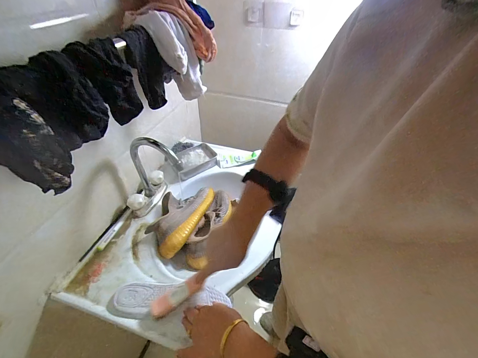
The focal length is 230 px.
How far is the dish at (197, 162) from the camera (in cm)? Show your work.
Endpoints: (177, 174), (217, 154)
Actual size: about 15.3 cm
Apparent size = sqrt((217 - 177)^2 + (174 - 154)^2) = 45 px
Distance from the camera = focal length * actual size / apparent size = 230 * 15.3 / 45 = 78.2 cm
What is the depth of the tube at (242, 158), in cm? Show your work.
Endpoints: (218, 159), (260, 153)
Actual size: about 14.7 cm
Apparent size = sqrt((260 - 218)^2 + (159 - 153)^2) = 42 px
Distance from the camera = focal length * actual size / apparent size = 230 * 14.7 / 42 = 80.5 cm
